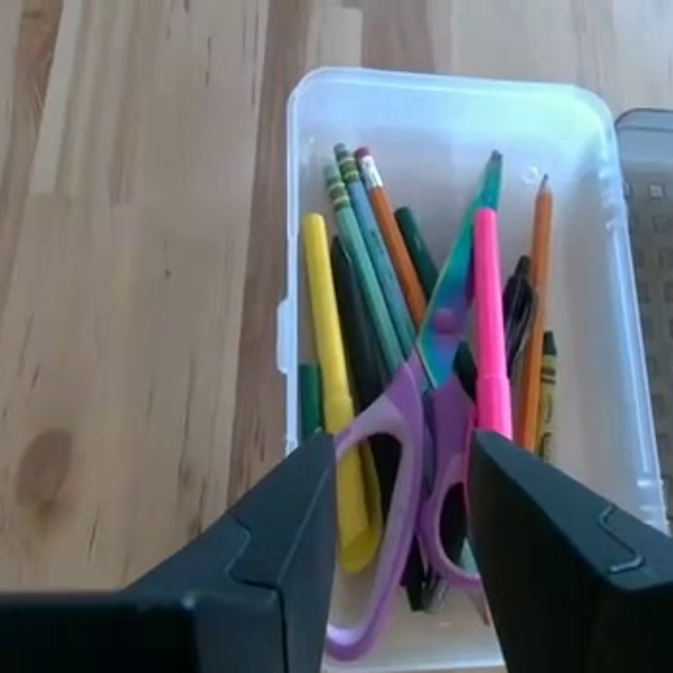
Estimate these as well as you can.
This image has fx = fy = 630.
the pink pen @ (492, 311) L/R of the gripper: right
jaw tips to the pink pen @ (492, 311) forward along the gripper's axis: 126 mm
